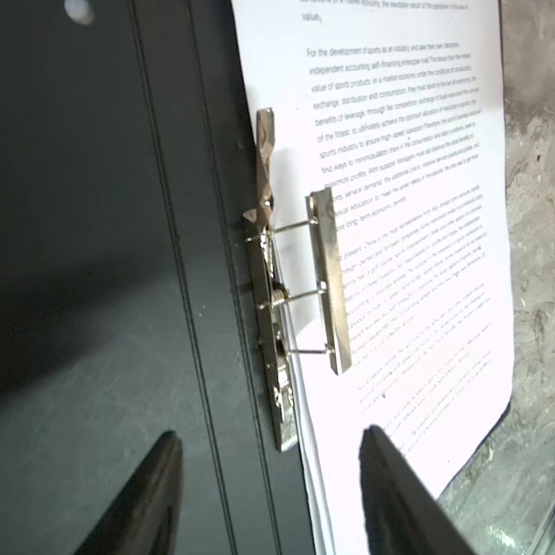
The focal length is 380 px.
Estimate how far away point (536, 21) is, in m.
0.297
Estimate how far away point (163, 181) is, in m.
0.127
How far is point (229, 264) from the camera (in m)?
0.144
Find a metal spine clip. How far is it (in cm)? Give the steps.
Location: (272, 295)
Edges: (251, 282), (340, 271)
Apparent size = √((340 - 251)² + (282 - 271)²) = 90 px
Physical size ≈ 3.5 cm
Distance = focal length · physical size / apparent size = 380 · 3.5 / 90 = 14.8 cm
